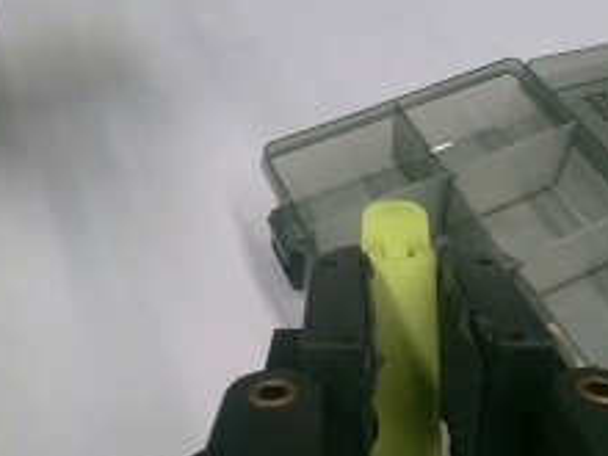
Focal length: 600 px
Could you estimate how far the box at pixel (592, 244) is from the camera?
1) 5.8 centimetres
2) 23.2 centimetres
3) 11.6 centimetres
4) 2.9 centimetres
Answer:
2
What is the distance between the camera and the surface at (100, 321)?
1) 12.6 centimetres
2) 26.9 centimetres
Answer:
2
Is the surface at (396, 429) nearer to the point the photo was taken from than the surface at (545, 20)?
1) Yes
2) No
Answer:
1
Depth-wise, the surface at (203, 341) or the surface at (169, 81): which comes first?
1) the surface at (169, 81)
2) the surface at (203, 341)
Answer:
2
Work out how far the surface at (587, 9) is from the camera's viewpoint.
1) 36.5 centimetres
2) 16.8 centimetres
Answer:
1
Say the depth of the surface at (40, 48).
1) 39.0 centimetres
2) 23.3 centimetres
Answer:
1
what is distance between the box at pixel (592, 244) and the surface at (587, 9)
1) 33.0 centimetres
2) 12.5 centimetres
3) 7.7 centimetres
4) 20.3 centimetres
Answer:
4
